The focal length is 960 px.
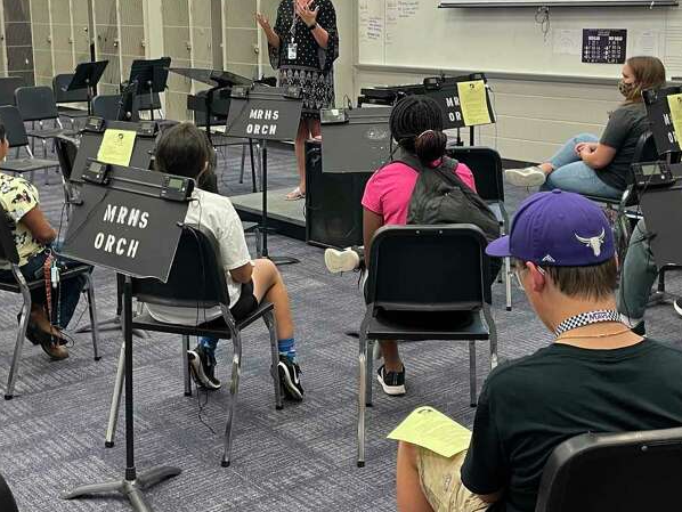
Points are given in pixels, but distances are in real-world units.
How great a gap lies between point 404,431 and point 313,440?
1315 millimetres

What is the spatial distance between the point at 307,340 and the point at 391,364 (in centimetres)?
68

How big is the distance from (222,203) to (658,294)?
2.54 meters

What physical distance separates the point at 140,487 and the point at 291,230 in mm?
3197

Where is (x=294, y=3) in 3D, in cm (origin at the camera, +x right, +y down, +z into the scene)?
(-31, -168, 632)

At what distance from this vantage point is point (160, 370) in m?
3.94

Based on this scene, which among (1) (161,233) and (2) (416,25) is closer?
(1) (161,233)

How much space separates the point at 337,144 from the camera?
4.19m

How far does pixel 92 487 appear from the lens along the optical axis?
2925 mm

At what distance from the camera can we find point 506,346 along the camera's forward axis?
4164 mm

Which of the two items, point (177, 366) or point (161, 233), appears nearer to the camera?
point (161, 233)

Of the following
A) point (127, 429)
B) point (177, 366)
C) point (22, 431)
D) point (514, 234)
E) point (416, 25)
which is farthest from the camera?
point (416, 25)

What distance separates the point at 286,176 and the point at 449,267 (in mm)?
4886

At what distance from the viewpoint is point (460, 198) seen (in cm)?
338

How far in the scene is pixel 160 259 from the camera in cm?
237

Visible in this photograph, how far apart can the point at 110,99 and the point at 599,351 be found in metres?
6.19

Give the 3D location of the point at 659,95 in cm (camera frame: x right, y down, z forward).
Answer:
(144, -73, 439)

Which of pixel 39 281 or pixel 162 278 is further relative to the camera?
pixel 39 281

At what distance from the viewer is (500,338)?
167 inches

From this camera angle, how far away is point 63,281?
4.04 metres

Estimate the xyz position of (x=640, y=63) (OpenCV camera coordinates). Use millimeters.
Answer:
(1408, -911, 4557)

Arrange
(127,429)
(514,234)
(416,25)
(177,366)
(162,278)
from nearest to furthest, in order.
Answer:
1. (514,234)
2. (162,278)
3. (127,429)
4. (177,366)
5. (416,25)

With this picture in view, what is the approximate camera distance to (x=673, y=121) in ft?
14.3
